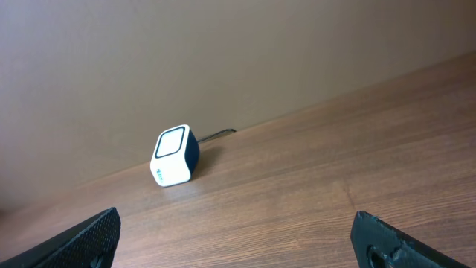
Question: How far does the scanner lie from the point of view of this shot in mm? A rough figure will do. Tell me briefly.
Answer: Maybe 510mm.

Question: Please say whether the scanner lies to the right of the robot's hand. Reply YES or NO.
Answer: NO.

